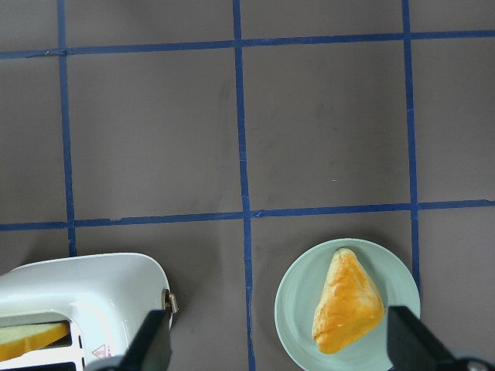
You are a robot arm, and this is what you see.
the toaster @ x=85, y=285 sideways distance from gripper = left by 176 millimetres
remaining stroke from the gripper tips to the toaster @ x=85, y=285 = 193 millimetres
